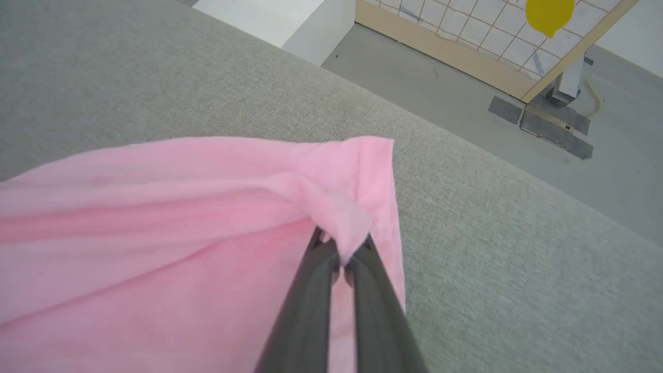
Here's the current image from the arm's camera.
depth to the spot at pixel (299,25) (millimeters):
481
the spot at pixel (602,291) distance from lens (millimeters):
134
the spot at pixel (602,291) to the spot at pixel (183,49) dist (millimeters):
307
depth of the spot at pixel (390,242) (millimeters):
134
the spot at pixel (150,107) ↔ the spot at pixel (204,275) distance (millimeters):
116
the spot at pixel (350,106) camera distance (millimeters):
175
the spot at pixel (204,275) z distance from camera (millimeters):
125
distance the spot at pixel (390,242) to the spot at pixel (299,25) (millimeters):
489
